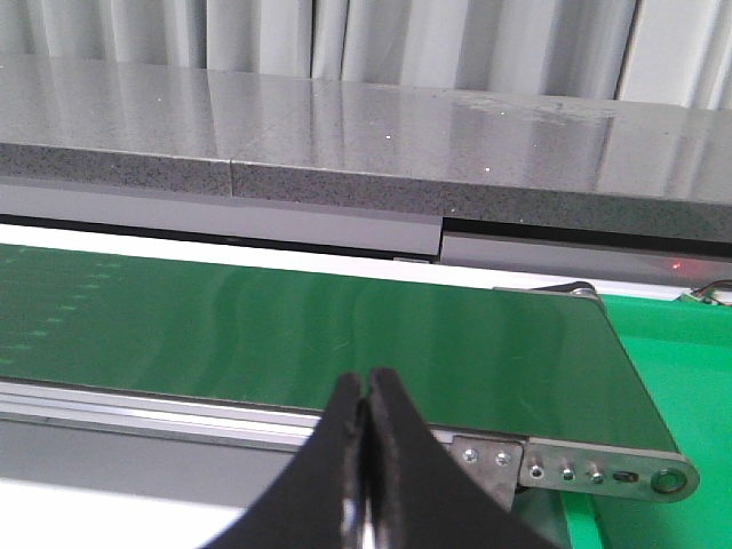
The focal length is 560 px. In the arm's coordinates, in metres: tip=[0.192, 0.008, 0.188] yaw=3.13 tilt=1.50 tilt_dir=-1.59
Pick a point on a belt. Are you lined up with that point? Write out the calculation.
Belt: pixel (286, 332)
Going straight down, the gripper lands: below the picture
Error right in the picture ~ -0.048 m
Error up in the picture ~ 0.202 m
Picture right, in the arm's axes = (cos(yaw), sin(yaw)) = (cos(3.13), sin(3.13)) = (-1.000, 0.012)
Picture up, in the arm's axes = (-sin(yaw), cos(yaw)) = (-0.012, -1.000)
Move = error right * picture right + error up * picture up = -0.048 * (-1.000, 0.012) + 0.202 * (-0.012, -1.000) = (0.046, -0.203) m
New position = tip + move = (0.192, 0.008) + (0.046, -0.203) = (0.238, -0.195) m
Length of the move = sqrt(0.046**2 + (-0.203)**2) = 0.208 m
Lined up (within 0.02 m)? 0.208 >= 0.02, so no
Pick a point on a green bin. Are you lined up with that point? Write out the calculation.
Green bin: pixel (675, 353)
Going straight down, the gripper lands: below the picture
Error right in the picture ~ 0.258 m
Error up in the picture ~ 0.302 m
Picture right, in the arm's axes = (cos(yaw), sin(yaw)) = (cos(3.13), sin(3.13)) = (-1.000, 0.012)
Picture up, in the arm's axes = (-sin(yaw), cos(yaw)) = (-0.012, -1.000)
Move = error right * picture right + error up * picture up = 0.258 * (-1.000, 0.012) + 0.302 * (-0.012, -1.000) = (-0.262, -0.299) m
New position = tip + move = (0.192, 0.008) + (-0.262, -0.299) = (-0.070, -0.291) m
Length of the move = sqrt((-0.262)**2 + (-0.299)**2) = 0.398 m
Lined up (within 0.02 m)? 0.398 >= 0.02, so no
